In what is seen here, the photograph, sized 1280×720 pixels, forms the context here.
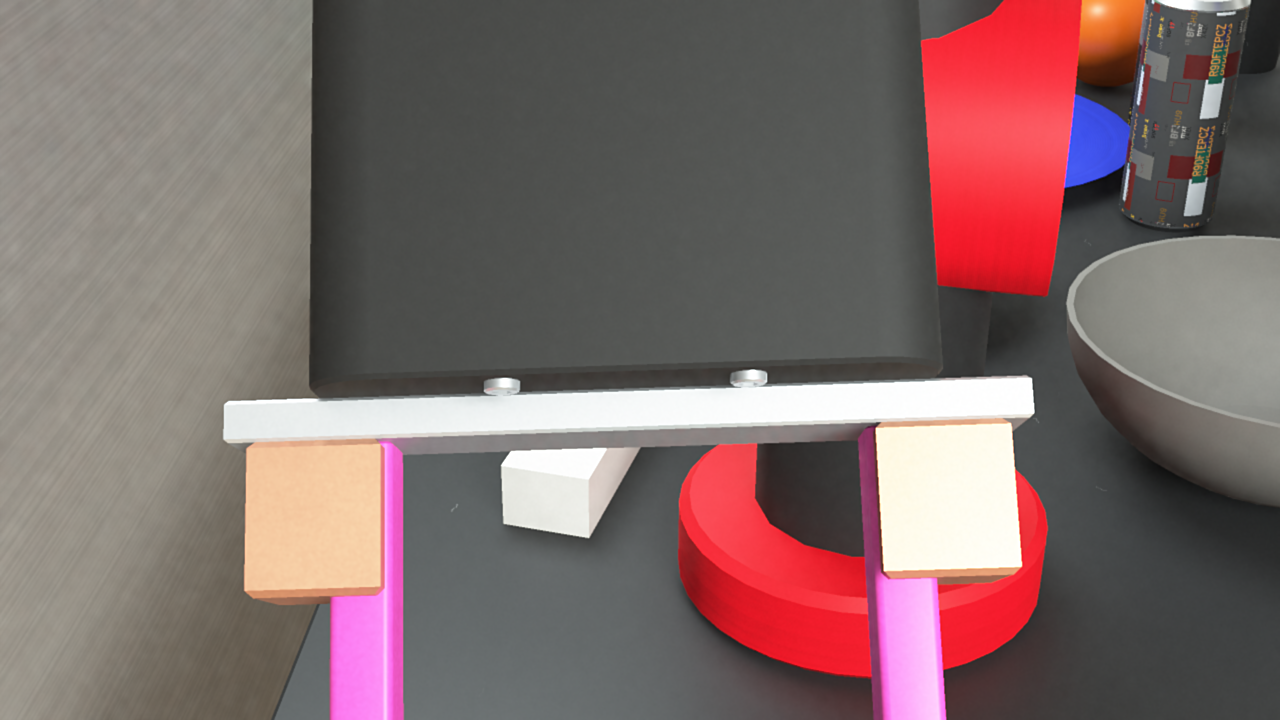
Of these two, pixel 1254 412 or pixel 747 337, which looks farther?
pixel 1254 412

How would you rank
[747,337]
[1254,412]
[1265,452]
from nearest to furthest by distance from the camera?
1. [747,337]
2. [1265,452]
3. [1254,412]

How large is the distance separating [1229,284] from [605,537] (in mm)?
335

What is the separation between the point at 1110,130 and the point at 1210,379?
326 mm

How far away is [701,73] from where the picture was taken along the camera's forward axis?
23.7cm

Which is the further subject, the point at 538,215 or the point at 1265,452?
the point at 1265,452

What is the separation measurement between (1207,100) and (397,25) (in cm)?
77.9

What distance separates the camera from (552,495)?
690mm

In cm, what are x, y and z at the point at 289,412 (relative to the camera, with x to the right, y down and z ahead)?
(-5.0, 0.7, 24.2)

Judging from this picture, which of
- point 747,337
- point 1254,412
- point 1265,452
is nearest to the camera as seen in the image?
point 747,337

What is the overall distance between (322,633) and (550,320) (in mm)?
434

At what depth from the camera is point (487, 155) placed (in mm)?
236

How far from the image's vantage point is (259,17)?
1.006 metres

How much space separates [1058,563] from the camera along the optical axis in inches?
26.75

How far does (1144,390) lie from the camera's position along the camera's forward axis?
0.678 meters

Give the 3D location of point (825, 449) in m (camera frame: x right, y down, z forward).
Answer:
(0.066, 0.032, 0.606)

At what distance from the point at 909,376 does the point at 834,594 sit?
371 millimetres

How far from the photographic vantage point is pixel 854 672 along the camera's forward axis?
2.000 feet

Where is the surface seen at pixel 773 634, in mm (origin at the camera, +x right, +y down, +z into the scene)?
(48, 99, 614)

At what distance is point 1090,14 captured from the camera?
116.0cm

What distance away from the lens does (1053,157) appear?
0.527m

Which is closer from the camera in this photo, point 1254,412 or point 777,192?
point 777,192

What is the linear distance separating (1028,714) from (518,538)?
0.215m
